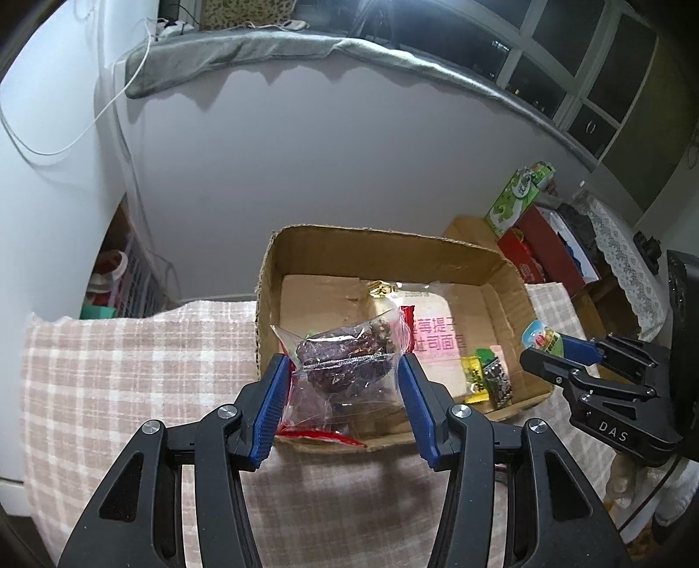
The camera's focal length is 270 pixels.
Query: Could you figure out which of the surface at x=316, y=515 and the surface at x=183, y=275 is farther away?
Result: surface at x=183, y=275
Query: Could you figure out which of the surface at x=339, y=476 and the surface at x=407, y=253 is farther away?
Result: surface at x=407, y=253
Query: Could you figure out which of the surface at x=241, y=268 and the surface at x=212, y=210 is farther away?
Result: surface at x=241, y=268
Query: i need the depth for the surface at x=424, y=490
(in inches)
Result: 7.0
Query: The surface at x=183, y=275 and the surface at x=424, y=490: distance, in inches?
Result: 33.9
